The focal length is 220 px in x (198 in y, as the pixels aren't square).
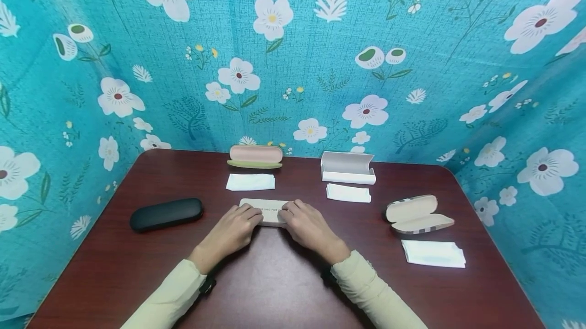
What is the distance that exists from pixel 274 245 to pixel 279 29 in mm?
507

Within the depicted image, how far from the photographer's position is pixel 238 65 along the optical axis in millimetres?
461

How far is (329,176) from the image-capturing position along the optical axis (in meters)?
0.625

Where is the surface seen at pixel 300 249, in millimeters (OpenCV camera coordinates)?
(29, 224, 515)

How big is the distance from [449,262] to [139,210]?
0.743 meters

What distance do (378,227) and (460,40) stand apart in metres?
0.474

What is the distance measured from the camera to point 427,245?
0.538m

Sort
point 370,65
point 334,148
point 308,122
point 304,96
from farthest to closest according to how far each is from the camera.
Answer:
point 334,148
point 308,122
point 304,96
point 370,65

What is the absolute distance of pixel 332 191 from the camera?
61.3 cm

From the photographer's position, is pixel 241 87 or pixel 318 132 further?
pixel 318 132

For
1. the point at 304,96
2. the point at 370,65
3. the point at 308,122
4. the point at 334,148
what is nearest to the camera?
the point at 370,65

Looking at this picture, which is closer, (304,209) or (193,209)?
(304,209)

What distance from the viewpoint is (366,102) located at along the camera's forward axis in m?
0.537

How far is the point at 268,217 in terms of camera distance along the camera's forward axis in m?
0.524

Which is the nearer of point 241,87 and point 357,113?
point 241,87

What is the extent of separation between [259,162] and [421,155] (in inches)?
20.08

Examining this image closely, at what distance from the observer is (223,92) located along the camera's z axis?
0.512 meters

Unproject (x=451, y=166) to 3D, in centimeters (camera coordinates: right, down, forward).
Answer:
(55.9, 0.8, 74.0)

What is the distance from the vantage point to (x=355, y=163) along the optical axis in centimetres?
69.3

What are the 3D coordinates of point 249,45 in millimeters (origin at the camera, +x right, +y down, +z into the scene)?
(-76, -259, 425)

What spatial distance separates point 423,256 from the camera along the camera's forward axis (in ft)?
1.687

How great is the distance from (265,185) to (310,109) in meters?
0.260

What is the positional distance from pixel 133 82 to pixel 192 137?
8.02 inches
